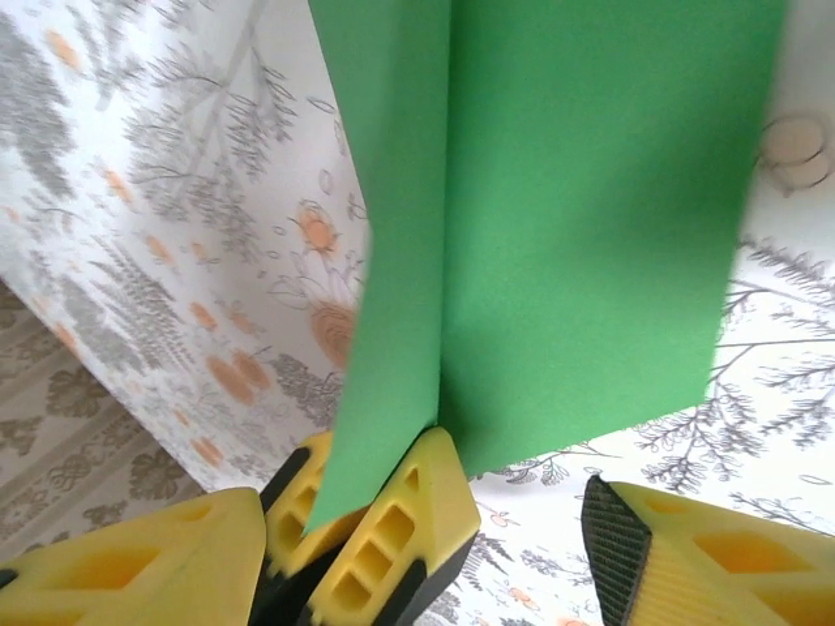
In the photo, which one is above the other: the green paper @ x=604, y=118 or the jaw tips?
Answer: In the photo, the green paper @ x=604, y=118 is above the jaw tips.
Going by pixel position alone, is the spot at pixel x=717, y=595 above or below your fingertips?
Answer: The spot at pixel x=717, y=595 appears below the fingertips in the image.
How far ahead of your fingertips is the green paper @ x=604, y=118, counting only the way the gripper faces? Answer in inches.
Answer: Approximately 1.4 in.
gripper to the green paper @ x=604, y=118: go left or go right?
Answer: It's right for the green paper @ x=604, y=118.
